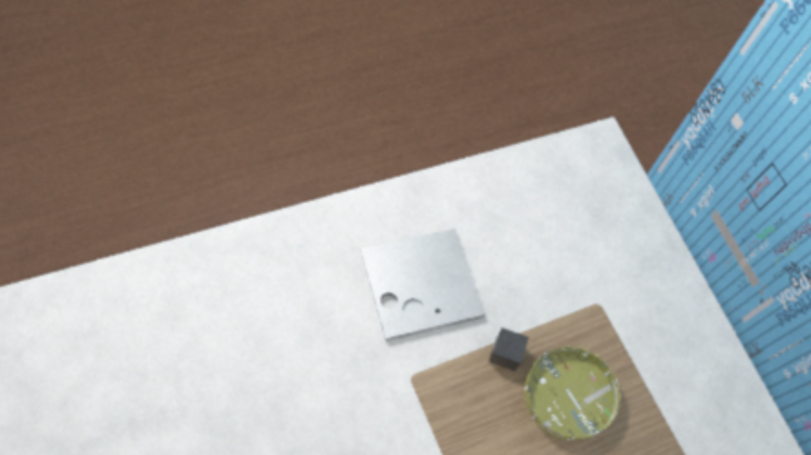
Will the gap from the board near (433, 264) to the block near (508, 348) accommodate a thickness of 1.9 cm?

Yep

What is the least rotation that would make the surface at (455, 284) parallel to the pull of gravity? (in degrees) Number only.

90

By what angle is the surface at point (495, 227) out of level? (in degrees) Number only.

0

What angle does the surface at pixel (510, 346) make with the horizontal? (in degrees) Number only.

1

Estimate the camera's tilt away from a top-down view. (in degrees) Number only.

29

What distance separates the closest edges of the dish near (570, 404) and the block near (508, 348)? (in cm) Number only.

1.8

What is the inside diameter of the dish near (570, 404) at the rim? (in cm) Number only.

13.8

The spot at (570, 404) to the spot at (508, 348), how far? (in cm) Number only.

13.0

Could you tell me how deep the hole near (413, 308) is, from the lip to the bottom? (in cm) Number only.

0.8

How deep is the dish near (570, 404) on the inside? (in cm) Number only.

2.4

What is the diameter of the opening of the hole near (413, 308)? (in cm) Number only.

3.5

